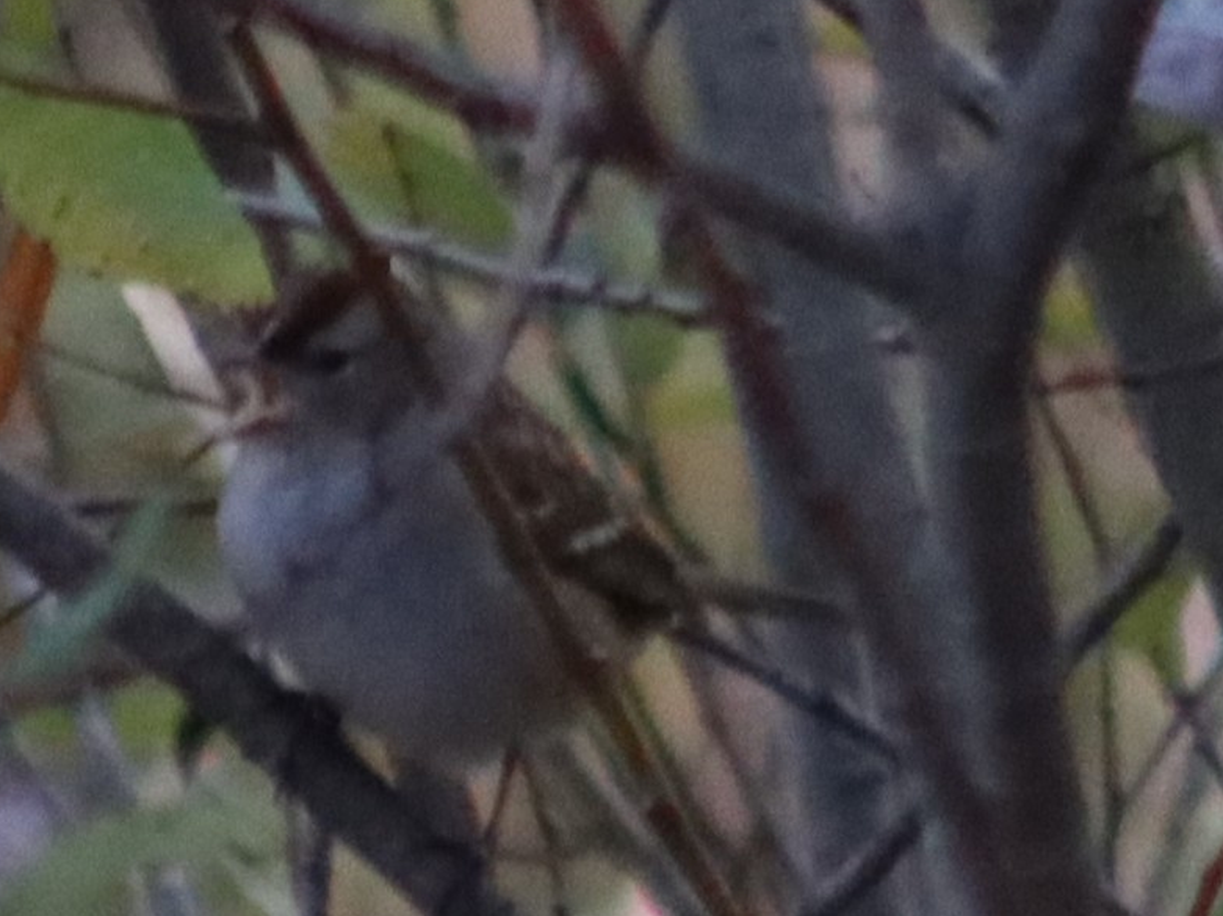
5 cm of clearance, enough for the bird? No
What's the distance to the bird from the camera position? 98.5 cm
